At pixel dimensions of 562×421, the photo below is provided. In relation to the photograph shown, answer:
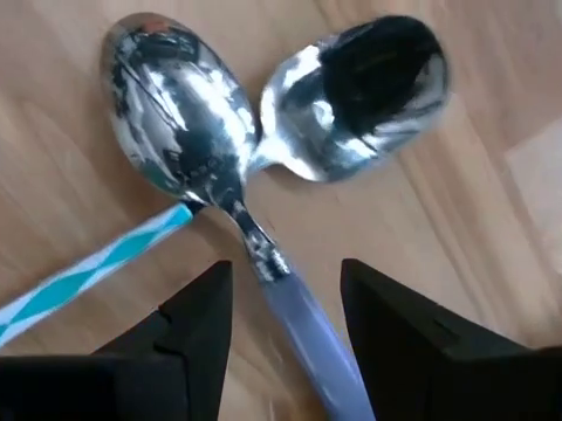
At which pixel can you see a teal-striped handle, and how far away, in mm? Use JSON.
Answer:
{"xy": [48, 291], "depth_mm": 101}

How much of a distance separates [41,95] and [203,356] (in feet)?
0.271

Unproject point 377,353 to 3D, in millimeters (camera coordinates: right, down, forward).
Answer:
(21, 31, 83)

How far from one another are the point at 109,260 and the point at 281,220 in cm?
5.1

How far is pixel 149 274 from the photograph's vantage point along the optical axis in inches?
4.50

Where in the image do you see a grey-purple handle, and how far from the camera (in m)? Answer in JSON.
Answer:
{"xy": [300, 316], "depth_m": 0.118}

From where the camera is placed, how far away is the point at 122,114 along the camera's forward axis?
0.300 feet

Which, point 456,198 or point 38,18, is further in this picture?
point 456,198

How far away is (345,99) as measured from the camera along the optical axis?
0.102m

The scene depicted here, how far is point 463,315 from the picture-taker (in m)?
0.140

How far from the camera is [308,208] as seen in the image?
119mm

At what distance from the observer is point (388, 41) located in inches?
3.88

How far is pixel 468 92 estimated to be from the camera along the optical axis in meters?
0.121

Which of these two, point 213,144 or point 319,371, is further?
point 319,371

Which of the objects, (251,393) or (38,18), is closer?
(38,18)

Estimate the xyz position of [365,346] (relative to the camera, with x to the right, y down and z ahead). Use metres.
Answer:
(0.019, 0.031, 0.088)

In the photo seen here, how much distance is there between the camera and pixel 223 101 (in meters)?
0.095

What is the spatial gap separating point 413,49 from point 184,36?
0.058 metres

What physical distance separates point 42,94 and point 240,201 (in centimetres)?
6.1
